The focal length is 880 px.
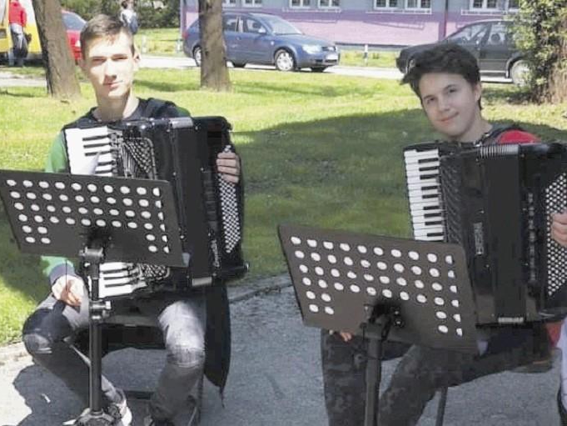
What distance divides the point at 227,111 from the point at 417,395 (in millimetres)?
9695

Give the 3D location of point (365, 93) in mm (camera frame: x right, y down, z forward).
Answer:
(1455, -2101, 15468)

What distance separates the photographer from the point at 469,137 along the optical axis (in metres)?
3.11

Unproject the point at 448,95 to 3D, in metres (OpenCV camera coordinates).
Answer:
(0.57, -0.41, 3.05)

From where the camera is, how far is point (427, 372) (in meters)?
2.92

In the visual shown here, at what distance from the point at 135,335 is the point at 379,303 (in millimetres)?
1399

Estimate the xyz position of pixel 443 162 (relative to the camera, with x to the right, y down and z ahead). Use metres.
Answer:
(0.52, -0.16, 2.82)

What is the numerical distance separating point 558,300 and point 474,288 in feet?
0.88

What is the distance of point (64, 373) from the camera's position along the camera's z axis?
3.32 m

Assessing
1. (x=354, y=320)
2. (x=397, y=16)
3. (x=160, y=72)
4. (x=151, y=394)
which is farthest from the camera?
(x=397, y=16)

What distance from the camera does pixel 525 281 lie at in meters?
2.80

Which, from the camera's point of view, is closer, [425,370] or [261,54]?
[425,370]

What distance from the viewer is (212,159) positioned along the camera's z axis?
10.6 feet

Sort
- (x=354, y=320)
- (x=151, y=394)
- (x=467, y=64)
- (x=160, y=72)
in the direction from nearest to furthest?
(x=354, y=320)
(x=467, y=64)
(x=151, y=394)
(x=160, y=72)

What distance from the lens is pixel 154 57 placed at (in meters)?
26.4

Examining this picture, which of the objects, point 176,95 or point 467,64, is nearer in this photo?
point 467,64

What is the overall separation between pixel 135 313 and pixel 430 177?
1.27 m

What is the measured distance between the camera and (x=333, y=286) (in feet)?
8.27

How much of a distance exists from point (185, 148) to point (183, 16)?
3211cm

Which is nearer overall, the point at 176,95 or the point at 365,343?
the point at 365,343

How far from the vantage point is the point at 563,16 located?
1227 cm

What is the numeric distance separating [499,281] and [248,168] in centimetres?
573

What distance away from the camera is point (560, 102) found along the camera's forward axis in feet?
41.5
